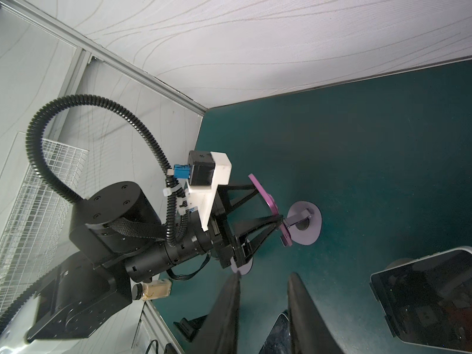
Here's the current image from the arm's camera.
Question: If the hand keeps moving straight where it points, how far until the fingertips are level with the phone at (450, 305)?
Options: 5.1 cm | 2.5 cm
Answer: 5.1 cm

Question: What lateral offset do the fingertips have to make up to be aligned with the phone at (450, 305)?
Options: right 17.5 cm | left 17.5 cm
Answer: right 17.5 cm

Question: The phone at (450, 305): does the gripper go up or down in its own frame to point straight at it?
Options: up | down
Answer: down

